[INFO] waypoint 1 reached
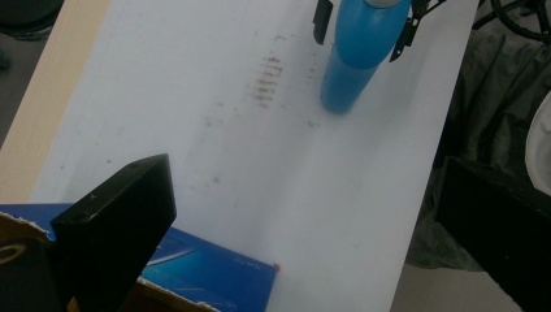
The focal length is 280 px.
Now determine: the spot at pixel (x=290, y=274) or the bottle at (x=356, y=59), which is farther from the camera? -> The spot at pixel (x=290, y=274)
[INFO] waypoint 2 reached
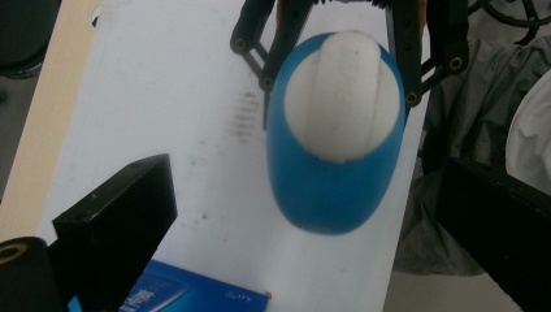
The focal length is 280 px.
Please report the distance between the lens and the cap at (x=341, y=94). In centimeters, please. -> About 7.9 centimeters
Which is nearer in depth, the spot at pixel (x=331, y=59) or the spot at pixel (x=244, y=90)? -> The spot at pixel (x=331, y=59)
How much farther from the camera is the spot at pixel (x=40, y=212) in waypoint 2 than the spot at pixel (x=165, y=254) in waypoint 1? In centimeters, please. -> 16.0 centimeters
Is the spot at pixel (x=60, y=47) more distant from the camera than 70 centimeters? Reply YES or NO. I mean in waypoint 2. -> NO
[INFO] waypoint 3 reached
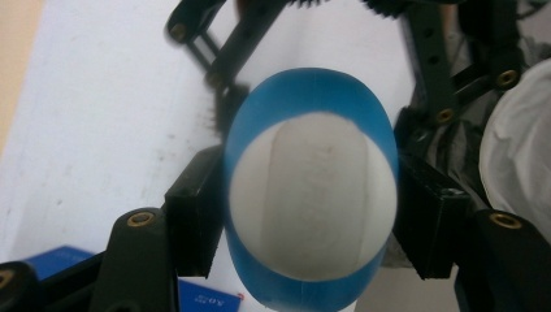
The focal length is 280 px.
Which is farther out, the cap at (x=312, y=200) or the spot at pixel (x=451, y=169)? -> The spot at pixel (x=451, y=169)
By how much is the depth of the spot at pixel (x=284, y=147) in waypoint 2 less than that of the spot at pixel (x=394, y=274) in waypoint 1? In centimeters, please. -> 24.2 centimeters
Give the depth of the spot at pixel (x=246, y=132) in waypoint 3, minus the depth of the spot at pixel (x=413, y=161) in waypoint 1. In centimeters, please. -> -28.0 centimeters
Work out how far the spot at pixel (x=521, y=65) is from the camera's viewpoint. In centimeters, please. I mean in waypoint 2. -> About 45.7 centimeters
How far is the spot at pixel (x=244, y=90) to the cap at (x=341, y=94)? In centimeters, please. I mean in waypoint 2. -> About 33.9 centimeters
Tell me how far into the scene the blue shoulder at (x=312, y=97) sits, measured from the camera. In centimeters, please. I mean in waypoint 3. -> About 7.6 centimeters
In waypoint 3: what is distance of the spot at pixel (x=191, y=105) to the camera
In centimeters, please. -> About 37.0 centimeters
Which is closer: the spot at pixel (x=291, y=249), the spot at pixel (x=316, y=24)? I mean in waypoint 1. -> The spot at pixel (x=316, y=24)
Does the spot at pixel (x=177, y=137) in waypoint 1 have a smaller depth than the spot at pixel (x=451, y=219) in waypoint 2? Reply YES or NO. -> NO
